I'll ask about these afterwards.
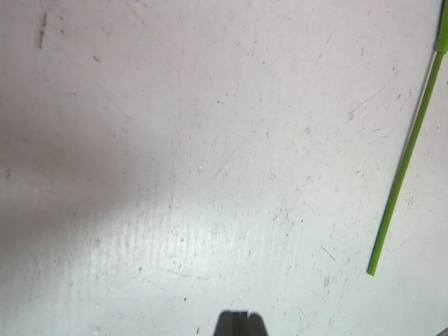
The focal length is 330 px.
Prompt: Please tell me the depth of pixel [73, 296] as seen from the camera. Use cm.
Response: 12.3

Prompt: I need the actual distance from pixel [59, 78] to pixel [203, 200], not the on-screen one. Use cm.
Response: 7.2

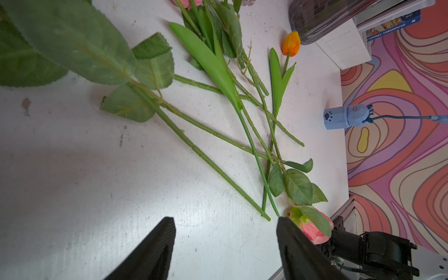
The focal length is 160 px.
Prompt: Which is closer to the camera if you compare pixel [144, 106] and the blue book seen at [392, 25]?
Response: pixel [144, 106]

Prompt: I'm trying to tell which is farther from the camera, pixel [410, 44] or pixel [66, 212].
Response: pixel [410, 44]

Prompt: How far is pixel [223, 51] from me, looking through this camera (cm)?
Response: 20.0

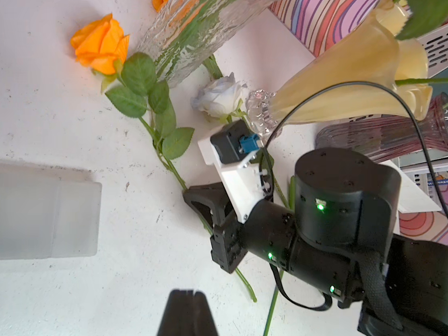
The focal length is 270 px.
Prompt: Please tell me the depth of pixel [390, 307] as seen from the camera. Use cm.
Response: 22.2

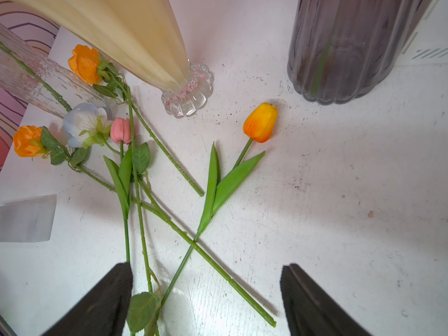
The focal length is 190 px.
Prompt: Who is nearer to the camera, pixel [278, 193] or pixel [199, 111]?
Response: pixel [278, 193]

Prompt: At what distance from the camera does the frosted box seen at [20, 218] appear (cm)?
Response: 34.6

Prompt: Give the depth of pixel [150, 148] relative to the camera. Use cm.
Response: 31.2

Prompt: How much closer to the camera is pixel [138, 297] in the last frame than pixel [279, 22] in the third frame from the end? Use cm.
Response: 11.0

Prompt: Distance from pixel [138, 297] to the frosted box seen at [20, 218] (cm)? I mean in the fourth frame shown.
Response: 34.1

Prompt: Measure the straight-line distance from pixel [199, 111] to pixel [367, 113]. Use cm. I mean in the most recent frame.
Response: 21.4

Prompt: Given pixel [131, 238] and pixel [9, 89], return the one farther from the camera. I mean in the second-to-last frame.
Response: pixel [131, 238]

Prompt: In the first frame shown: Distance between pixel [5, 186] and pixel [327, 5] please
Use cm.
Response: 16.0

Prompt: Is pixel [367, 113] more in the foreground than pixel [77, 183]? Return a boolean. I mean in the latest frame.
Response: True

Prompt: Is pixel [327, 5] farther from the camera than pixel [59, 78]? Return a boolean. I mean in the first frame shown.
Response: True

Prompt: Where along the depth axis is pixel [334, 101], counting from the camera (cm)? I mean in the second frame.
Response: 54.4

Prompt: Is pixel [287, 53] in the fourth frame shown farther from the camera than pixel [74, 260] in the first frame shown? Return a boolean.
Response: True

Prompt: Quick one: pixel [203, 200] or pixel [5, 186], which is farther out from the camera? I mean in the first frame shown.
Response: pixel [203, 200]

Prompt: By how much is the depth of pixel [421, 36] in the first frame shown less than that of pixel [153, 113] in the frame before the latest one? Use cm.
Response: 12.5

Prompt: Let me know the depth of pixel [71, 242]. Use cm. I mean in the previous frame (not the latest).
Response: 24.5

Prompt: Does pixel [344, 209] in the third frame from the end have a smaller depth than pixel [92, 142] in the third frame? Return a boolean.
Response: False

